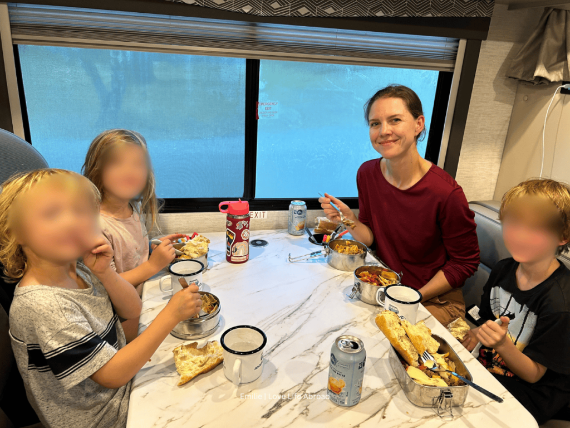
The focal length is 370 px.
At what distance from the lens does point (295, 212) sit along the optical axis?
70.6 inches

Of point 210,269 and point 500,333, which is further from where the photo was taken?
point 210,269

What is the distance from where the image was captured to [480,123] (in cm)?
206

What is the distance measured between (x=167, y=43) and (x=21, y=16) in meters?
0.54

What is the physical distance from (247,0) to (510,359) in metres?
1.58

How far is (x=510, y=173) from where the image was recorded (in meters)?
2.11

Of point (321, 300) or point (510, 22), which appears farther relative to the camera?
point (510, 22)

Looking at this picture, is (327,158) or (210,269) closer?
(210,269)

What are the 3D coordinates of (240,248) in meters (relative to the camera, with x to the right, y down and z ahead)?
(-0.18, 0.14, 1.46)

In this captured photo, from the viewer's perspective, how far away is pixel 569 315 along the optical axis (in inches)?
40.2

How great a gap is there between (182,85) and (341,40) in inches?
30.4

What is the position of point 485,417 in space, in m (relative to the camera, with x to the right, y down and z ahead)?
(0.44, 0.45, 0.82)

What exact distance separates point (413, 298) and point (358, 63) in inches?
47.4

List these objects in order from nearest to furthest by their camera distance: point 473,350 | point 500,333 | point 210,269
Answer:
1. point 500,333
2. point 473,350
3. point 210,269

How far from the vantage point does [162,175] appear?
6.07 ft

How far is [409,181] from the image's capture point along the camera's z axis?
62.7 inches

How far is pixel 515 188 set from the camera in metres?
1.12

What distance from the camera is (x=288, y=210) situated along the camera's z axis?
75.6 inches

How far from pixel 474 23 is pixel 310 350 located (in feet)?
5.65

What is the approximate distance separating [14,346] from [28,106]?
120cm

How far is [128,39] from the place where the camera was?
60.8 inches

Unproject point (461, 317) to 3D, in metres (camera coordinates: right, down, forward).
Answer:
(0.70, 0.41, 1.49)

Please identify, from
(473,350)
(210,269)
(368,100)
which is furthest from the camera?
(368,100)
